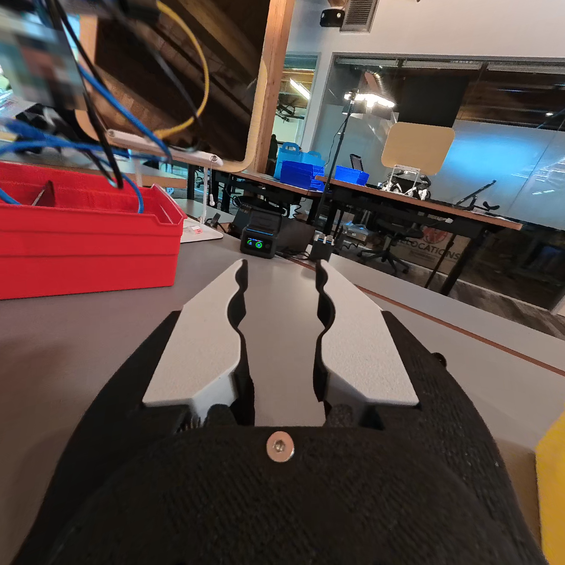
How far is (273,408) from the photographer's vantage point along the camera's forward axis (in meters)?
0.201

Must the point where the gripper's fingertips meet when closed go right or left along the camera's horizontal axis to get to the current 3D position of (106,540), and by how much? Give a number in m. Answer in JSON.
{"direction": "left", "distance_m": 0.029}

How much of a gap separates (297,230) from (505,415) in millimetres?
503

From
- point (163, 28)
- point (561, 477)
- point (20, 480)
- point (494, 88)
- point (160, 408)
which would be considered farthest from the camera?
point (494, 88)

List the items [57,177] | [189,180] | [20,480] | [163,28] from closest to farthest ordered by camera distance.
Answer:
[20,480], [57,177], [163,28], [189,180]

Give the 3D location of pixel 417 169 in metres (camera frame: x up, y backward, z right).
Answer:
(0.675, -1.411, 0.803)

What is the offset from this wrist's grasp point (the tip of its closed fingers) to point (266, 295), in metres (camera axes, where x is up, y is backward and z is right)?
(-0.033, -0.218, -0.025)

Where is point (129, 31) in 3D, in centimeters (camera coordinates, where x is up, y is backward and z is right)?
(46.1, -43.5, -28.1)

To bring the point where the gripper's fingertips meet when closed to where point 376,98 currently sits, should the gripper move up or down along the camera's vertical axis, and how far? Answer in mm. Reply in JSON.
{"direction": "up", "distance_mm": 1061}

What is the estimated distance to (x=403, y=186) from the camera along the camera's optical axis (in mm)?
1819

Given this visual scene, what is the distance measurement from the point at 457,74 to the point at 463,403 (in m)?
4.245

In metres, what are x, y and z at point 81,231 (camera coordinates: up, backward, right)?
(0.051, -0.238, -0.202)

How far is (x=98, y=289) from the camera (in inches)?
11.11

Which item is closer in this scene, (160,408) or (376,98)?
(160,408)

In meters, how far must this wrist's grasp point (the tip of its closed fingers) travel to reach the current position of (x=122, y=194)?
0.400

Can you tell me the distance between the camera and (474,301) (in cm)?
271.8

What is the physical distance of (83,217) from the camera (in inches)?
9.14

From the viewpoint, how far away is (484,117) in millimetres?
2812

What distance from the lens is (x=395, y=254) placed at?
12.156 feet

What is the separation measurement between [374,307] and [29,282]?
329mm

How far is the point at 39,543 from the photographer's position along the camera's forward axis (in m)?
0.041

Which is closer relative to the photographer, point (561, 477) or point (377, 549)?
point (377, 549)

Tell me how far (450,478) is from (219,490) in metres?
0.045

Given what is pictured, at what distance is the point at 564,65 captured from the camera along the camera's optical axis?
2.404m

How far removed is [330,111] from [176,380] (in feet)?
14.470

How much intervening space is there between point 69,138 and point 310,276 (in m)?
0.745

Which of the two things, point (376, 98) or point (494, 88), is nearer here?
point (376, 98)
